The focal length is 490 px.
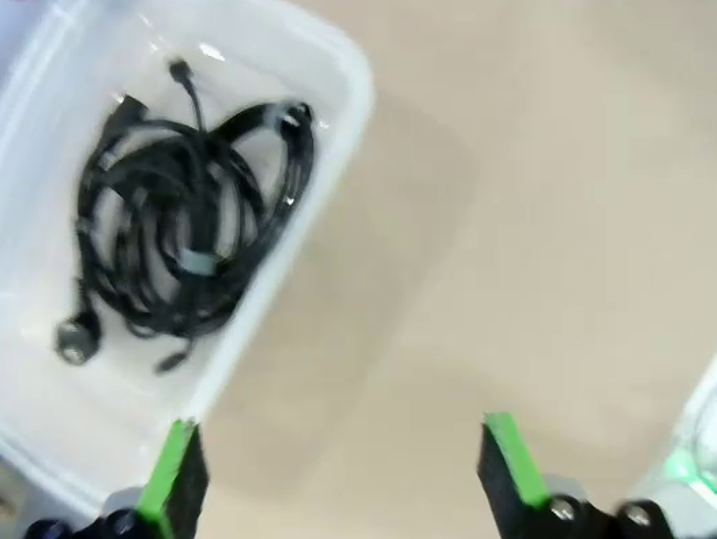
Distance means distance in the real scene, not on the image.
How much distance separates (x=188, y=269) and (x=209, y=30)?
0.565 feet

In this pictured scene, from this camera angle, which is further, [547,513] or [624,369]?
[624,369]

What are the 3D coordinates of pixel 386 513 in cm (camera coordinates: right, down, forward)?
(2.5, 20.6, 38.5)

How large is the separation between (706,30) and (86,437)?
636 mm

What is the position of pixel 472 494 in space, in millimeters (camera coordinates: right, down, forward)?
(98, 189, 383)

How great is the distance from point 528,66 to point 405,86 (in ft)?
0.319

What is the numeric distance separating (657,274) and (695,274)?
4.4cm

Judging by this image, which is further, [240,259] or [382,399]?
[382,399]

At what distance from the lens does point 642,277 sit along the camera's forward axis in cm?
36.1

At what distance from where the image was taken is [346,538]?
38.8 centimetres

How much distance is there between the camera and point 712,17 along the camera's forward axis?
1.087 ft

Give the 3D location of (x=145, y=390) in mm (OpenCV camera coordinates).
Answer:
(-171, 96, 362)

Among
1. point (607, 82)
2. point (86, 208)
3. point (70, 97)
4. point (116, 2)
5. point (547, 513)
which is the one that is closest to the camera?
point (547, 513)

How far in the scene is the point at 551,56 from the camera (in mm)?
341

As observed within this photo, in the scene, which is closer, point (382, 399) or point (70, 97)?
point (70, 97)

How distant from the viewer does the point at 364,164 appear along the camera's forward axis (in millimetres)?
353

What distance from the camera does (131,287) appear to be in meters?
0.331

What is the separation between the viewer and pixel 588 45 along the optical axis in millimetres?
339

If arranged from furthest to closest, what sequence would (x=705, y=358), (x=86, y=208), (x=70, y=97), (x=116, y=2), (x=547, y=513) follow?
(x=705, y=358) → (x=86, y=208) → (x=70, y=97) → (x=116, y=2) → (x=547, y=513)

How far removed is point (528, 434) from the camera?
376 mm

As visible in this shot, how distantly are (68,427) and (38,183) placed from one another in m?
0.188

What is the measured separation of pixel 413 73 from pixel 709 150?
267 millimetres

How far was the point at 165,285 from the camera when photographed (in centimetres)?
34.9
